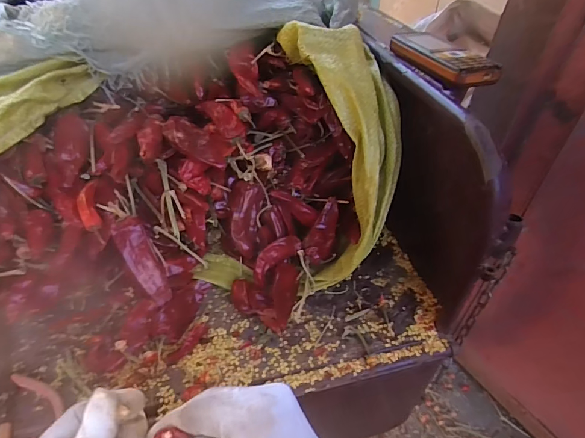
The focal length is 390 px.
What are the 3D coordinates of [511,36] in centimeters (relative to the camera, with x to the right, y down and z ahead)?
(35.7, -29.7, 63.1)

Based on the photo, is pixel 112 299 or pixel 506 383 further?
pixel 506 383

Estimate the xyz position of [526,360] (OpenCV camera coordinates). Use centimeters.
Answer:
(44.3, 26.7, 73.2)

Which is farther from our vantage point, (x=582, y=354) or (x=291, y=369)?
(x=582, y=354)

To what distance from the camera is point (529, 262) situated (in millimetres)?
654

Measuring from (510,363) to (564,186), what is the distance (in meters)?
0.392

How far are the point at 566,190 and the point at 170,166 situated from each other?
55.4 centimetres

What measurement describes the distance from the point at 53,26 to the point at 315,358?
0.474m

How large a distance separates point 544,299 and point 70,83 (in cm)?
78.2

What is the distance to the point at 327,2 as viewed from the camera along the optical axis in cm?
53.4

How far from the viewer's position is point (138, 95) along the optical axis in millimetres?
513

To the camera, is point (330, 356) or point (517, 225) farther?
point (330, 356)

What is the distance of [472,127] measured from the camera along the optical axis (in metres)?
0.342

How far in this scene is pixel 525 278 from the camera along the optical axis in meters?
0.675

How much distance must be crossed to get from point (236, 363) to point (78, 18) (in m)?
0.432

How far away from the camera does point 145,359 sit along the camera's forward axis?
399mm

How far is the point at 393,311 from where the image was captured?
1.496 ft

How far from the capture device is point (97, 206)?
1.418 ft

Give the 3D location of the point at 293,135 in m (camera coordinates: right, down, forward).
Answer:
(0.002, -0.108, 0.506)

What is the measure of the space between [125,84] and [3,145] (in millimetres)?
168

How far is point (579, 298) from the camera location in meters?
0.616

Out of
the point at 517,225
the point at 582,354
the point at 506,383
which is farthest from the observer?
the point at 506,383

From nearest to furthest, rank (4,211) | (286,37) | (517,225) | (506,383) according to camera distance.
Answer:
(517,225)
(4,211)
(286,37)
(506,383)
